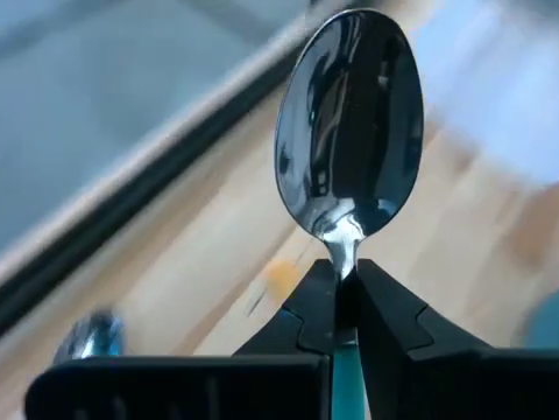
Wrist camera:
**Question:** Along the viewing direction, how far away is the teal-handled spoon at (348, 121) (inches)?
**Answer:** Its depth is about 4.2 in.

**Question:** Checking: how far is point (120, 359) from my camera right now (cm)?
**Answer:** Point (120, 359) sits about 3.6 cm away.

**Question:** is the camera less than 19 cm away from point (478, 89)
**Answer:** No.

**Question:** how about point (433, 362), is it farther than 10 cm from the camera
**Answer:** No.

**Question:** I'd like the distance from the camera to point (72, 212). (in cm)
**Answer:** Depth: 26.0 cm.

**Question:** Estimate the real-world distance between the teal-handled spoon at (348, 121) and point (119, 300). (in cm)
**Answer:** That's roughly 20.8 cm.

